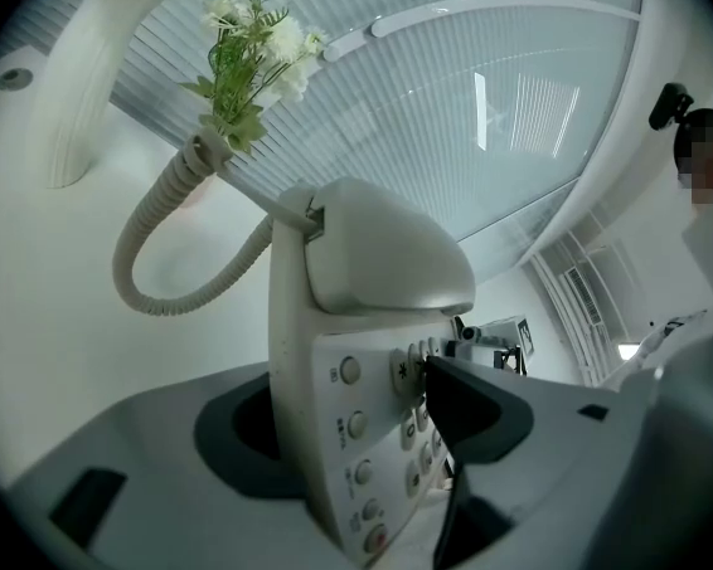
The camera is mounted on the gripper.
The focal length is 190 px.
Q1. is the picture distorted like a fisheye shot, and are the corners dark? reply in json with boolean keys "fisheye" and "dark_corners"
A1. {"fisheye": true, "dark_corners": true}

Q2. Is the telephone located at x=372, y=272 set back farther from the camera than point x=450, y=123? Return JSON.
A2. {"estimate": false}

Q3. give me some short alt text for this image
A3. a gripper's fingers around a pale corded phone, with white flowers in the background.

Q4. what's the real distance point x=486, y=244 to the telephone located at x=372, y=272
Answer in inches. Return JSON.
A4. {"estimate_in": 60.4}

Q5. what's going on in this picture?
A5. a gripper with dark-tipped fingers is at a pale desk phone with a coiled cord, with white flowers and a glass panel behind it.

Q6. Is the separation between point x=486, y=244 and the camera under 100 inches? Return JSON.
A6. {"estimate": true}

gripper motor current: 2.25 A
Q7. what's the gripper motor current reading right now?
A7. the gripper motor current is 2.25 A.

